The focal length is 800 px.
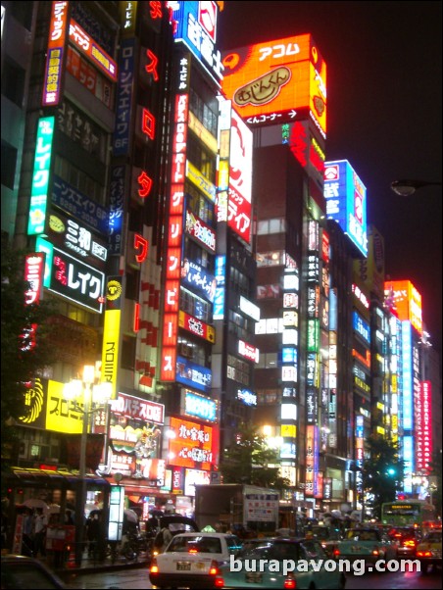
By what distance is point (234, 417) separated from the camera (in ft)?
203

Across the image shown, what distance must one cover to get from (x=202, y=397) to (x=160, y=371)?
6.96 metres

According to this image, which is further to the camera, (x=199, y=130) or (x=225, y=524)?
(x=199, y=130)

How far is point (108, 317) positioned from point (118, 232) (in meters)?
4.87

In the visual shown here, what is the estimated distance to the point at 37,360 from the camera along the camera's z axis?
21500 mm

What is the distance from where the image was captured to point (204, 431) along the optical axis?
56406 millimetres

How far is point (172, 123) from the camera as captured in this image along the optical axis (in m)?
51.4

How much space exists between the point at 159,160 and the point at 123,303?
35.6ft

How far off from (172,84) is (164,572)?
130ft

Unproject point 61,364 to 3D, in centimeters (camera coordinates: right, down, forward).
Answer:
(-811, 350, 4047)

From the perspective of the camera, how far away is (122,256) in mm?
43875

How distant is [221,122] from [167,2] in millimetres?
11362

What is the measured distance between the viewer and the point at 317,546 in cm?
1914

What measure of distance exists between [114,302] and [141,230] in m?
6.47

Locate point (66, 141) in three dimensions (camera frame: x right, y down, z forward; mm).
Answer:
(-7984, -7883, 41094)

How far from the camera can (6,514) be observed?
2984 centimetres

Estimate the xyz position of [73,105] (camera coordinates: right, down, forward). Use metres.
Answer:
(-7.84, -10.01, 42.22)

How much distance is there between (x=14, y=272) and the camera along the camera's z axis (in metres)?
20.4

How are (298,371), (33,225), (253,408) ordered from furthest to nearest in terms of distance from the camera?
(298,371), (253,408), (33,225)

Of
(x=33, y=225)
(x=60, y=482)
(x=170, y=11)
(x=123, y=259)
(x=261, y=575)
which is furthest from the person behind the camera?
(x=170, y=11)

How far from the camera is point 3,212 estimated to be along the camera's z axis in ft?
123

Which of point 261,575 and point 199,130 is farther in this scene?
point 199,130

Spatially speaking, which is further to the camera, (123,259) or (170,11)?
(170,11)
